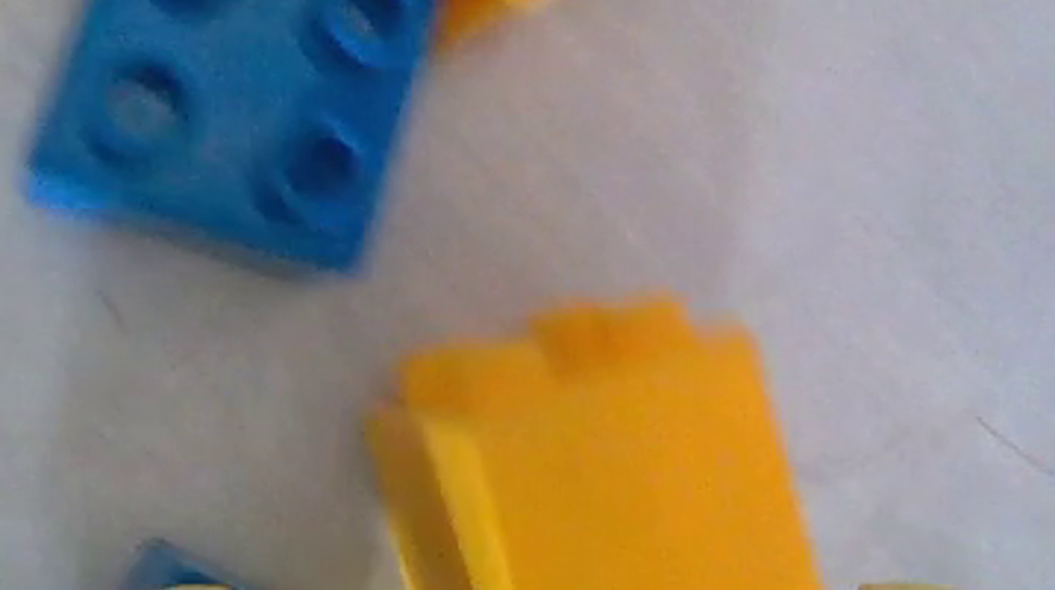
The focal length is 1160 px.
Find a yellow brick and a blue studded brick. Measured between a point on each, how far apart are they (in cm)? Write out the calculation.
Yellow brick: at (612, 565), depth ~ 10.5 cm
Blue studded brick: at (236, 66), depth ~ 10.7 cm
Offset across the image ~ 5.7 cm
Depth offset = 10.7 - 10.5 = 0.2 cm
Distance = sqrt(offset across the image**2 + depth offset**2) = sqrt(5.7**2 + 0.2**2) = 5.7 cm
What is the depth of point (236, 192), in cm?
10.6
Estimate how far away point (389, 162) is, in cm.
11.4
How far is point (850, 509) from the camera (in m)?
0.155
